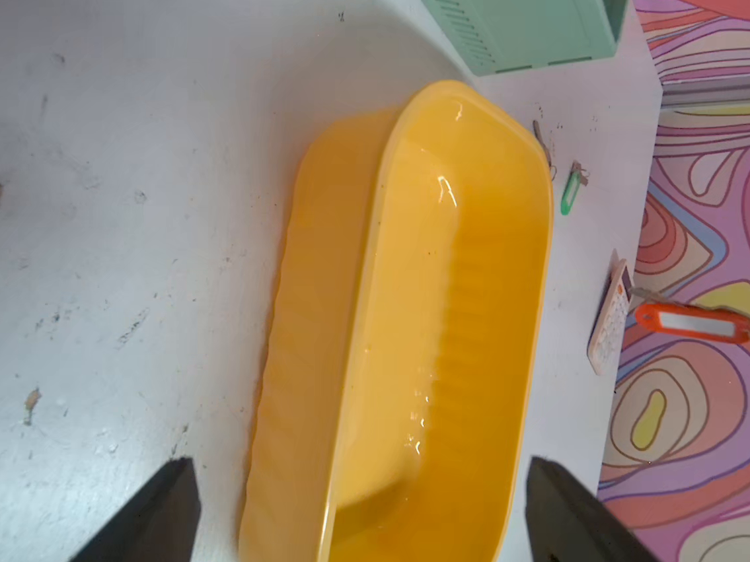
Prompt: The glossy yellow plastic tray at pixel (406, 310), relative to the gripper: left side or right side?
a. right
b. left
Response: a

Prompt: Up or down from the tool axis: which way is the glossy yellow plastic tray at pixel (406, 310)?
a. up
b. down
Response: b

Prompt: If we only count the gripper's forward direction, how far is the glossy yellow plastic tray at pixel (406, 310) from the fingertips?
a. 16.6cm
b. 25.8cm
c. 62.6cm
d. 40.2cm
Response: a

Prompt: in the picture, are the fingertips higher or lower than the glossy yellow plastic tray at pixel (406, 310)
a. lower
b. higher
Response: a

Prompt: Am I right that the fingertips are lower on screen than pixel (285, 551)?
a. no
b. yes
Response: a

